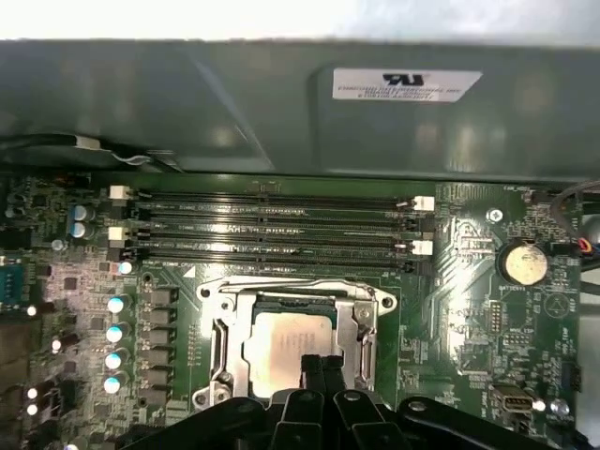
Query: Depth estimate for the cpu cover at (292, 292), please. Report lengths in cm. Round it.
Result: 19 cm
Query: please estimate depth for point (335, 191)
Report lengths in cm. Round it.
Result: 19 cm
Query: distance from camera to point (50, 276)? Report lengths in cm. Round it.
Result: 20 cm
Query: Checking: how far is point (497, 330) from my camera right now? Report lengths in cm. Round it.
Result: 19 cm
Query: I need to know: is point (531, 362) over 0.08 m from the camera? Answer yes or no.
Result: Yes
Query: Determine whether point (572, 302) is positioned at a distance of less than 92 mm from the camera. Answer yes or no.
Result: No
